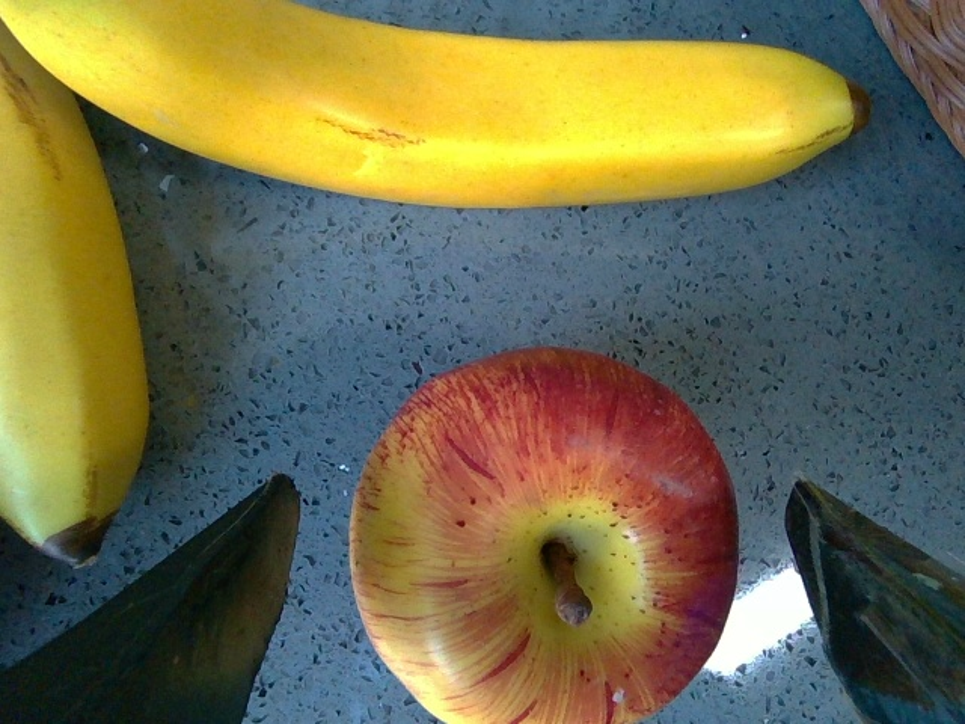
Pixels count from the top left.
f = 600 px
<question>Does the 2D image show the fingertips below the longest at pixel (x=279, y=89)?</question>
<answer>yes</answer>
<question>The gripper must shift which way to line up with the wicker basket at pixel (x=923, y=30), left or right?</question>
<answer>right</answer>
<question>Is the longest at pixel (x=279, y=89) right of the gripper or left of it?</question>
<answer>left</answer>
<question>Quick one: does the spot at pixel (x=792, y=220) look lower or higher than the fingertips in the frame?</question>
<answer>higher</answer>
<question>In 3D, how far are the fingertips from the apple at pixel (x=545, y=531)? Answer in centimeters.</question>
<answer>0.6</answer>
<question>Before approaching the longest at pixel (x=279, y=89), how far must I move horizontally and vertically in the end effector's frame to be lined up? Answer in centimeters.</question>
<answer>5.1 left and 5.8 up</answer>
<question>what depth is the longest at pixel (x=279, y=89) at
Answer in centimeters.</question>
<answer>12.4</answer>
